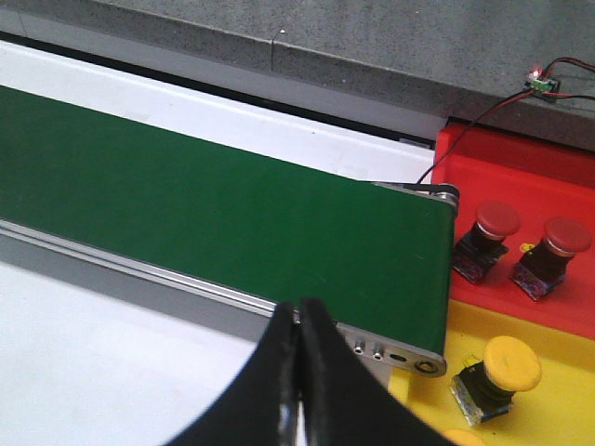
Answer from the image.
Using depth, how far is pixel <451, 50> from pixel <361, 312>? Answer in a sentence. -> That's roughly 36.9cm.
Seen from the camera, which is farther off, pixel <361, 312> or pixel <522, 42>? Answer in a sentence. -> Pixel <522, 42> is the more distant one.
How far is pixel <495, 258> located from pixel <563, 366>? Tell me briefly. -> 10.2cm or so.
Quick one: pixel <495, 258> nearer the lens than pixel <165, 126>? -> Yes.
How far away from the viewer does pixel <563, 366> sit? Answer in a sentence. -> Its depth is about 38.5cm.
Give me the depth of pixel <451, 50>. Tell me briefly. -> Maybe 54.7cm.
